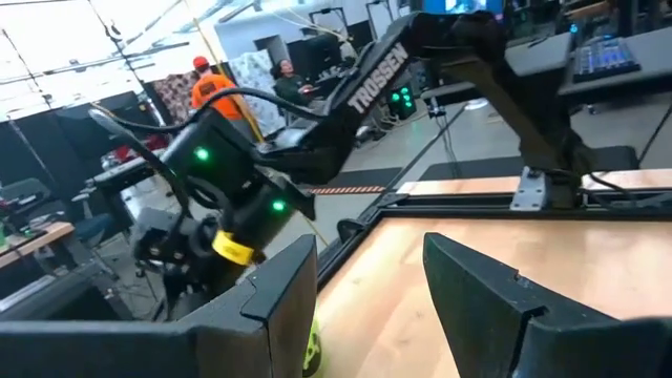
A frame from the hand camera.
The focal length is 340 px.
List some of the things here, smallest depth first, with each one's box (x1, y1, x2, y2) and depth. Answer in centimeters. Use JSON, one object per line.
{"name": "black keyboard", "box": [573, 38, 642, 83], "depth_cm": 106.6}
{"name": "computer monitor", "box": [0, 264, 132, 321], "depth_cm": 197.1}
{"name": "computer monitor", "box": [306, 34, 342, 80], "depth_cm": 463.9}

